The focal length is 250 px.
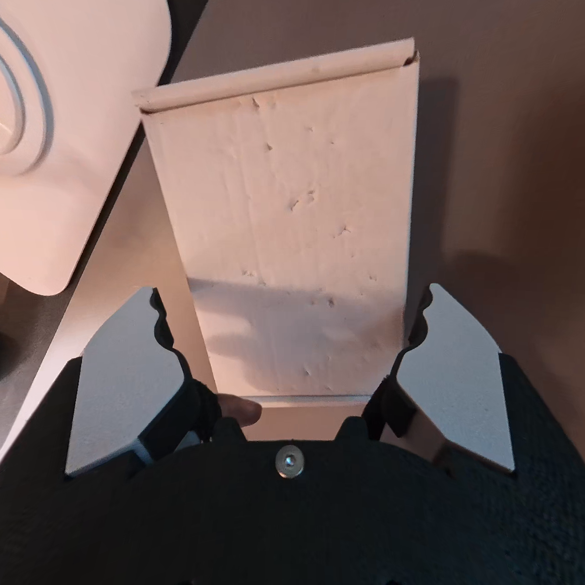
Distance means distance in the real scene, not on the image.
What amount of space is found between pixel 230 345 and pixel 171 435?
6.7 centimetres

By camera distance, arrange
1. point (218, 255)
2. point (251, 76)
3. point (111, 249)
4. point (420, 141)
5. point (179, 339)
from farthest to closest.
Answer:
point (179, 339) > point (111, 249) > point (420, 141) > point (218, 255) > point (251, 76)

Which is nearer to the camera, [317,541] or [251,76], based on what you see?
[317,541]

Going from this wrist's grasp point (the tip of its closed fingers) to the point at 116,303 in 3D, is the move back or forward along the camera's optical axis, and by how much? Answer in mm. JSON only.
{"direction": "forward", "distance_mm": 54}

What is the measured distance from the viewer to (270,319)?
0.12 metres

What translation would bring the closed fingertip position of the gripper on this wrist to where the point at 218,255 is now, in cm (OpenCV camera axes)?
(-3.3, -0.7, -3.3)

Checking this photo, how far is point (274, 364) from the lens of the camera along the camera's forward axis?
0.13 m

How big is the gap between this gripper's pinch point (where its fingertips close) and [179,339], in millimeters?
122

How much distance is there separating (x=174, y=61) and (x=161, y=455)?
0.18 meters

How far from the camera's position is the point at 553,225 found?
141 millimetres

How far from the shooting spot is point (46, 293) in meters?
0.20

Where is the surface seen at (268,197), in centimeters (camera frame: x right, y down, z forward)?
(-1.0, -3.9, 10.1)

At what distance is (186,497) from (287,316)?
8.3 centimetres

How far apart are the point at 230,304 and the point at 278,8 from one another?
0.487ft

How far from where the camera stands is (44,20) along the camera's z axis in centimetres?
13.0

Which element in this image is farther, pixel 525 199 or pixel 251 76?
pixel 525 199

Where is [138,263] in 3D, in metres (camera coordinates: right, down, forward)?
(-0.114, -0.022, 0.182)

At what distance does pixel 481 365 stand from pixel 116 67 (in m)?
0.22

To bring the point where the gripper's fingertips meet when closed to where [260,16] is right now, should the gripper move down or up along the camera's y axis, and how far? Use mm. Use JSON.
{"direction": "up", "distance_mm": 129}

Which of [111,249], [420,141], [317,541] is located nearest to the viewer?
[317,541]

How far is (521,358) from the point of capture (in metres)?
0.17

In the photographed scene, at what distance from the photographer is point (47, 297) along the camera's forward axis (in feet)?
0.67

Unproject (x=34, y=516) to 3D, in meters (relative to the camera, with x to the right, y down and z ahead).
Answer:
(-0.048, 0.041, 0.045)

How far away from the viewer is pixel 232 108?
0.296 feet

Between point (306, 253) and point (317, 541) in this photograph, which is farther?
point (306, 253)

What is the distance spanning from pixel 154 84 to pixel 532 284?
0.25m

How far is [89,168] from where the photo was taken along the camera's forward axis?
15.6cm
